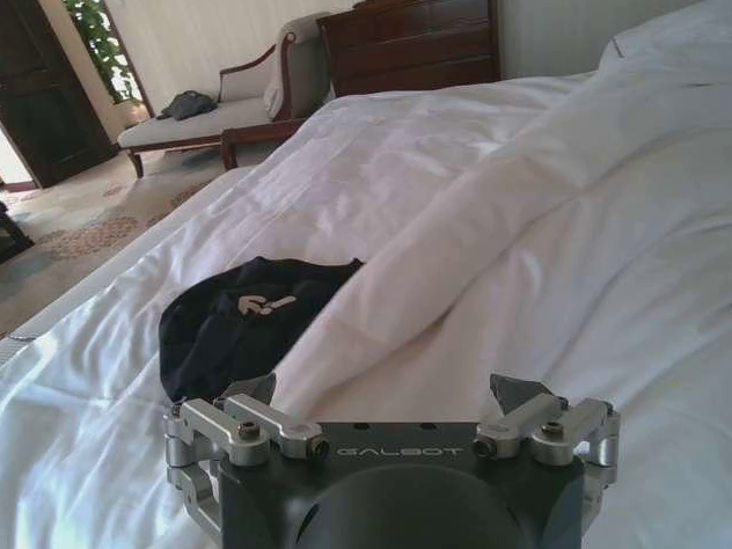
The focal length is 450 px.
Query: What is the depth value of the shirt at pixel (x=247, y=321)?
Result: 55.6 cm
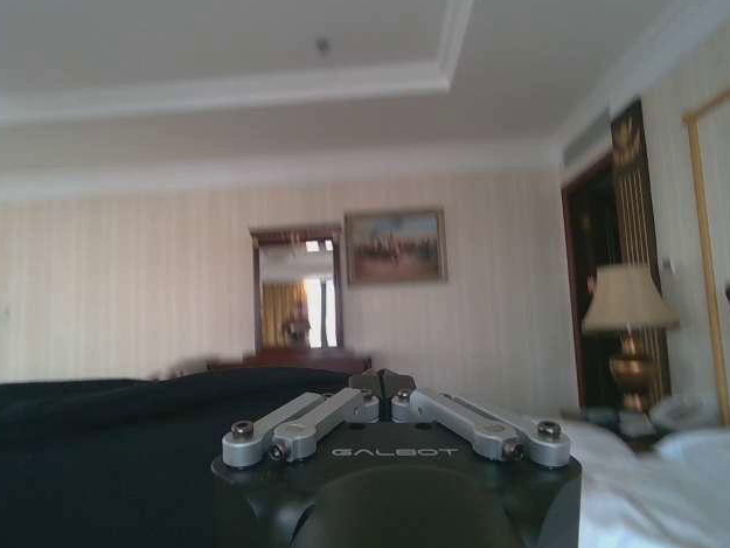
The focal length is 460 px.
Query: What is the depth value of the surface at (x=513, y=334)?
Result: 356.7 cm
